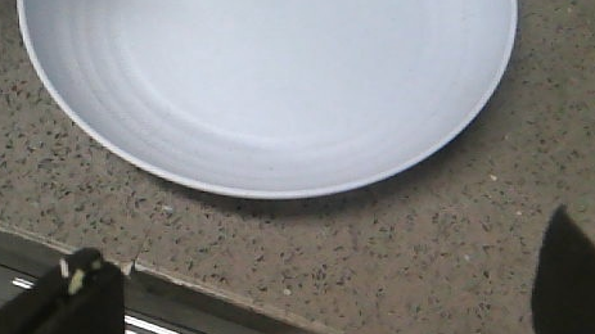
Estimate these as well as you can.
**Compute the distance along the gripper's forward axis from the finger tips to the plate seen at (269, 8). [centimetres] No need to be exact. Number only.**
22

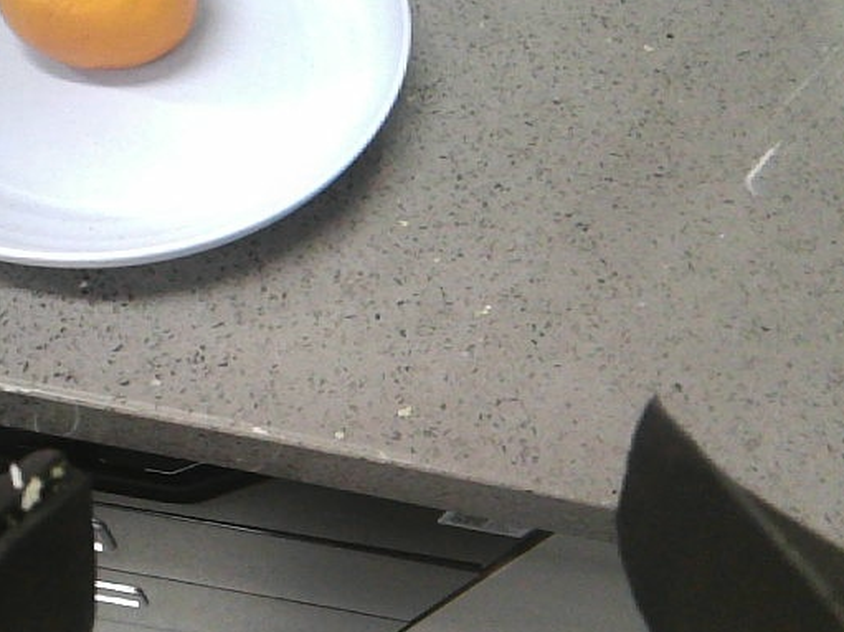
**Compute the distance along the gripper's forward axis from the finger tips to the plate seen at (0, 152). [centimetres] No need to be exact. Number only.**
19

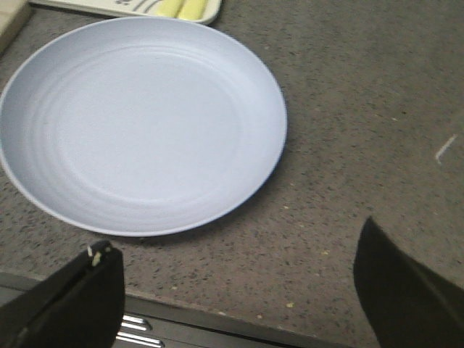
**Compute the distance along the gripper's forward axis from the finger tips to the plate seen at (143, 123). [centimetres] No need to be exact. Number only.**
21

